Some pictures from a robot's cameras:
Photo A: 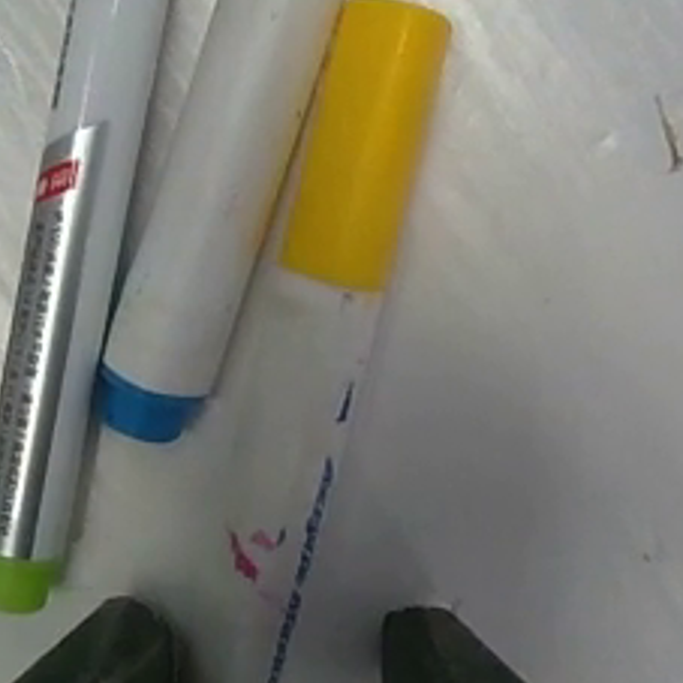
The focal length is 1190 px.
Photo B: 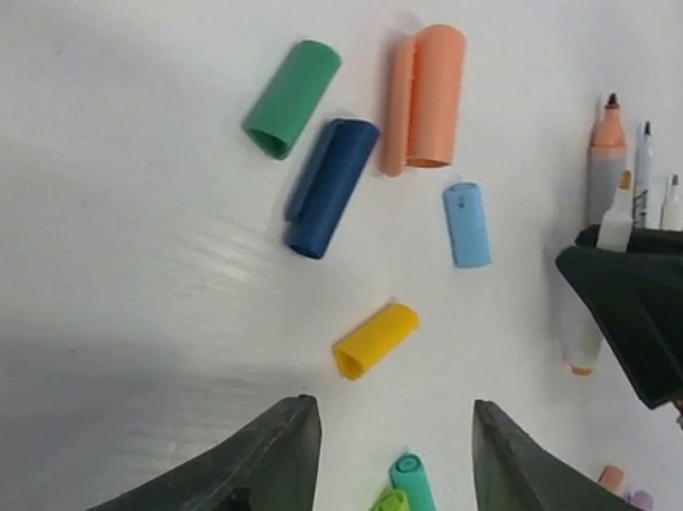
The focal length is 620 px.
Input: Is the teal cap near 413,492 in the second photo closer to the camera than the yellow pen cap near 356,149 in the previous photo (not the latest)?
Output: No
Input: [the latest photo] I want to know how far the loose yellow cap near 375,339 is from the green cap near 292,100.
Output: 8 centimetres
